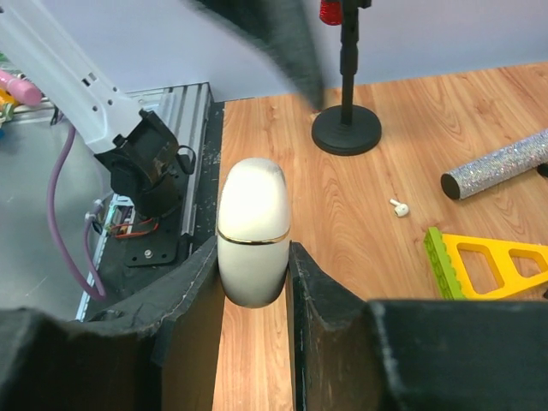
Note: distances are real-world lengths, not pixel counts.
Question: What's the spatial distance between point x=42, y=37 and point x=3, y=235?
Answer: 13.4 inches

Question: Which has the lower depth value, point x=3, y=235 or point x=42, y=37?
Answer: point x=42, y=37

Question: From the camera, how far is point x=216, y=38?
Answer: 26.1 inches

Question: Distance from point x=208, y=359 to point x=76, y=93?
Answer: 13.9 inches

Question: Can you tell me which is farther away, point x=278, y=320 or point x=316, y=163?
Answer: point x=316, y=163

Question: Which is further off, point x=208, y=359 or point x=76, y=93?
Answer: point x=76, y=93

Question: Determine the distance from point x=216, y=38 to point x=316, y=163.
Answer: 12.2 inches

